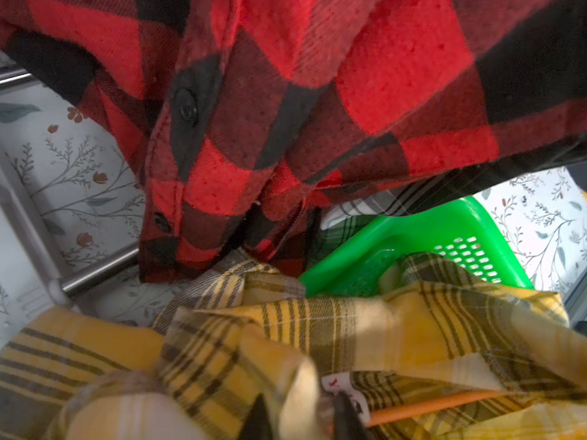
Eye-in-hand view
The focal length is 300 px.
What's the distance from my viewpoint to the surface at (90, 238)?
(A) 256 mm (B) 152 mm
(A)
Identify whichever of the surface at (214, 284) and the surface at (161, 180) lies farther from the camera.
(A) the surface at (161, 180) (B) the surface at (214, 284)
(B)
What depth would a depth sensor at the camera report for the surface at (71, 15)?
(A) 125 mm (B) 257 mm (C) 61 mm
(A)
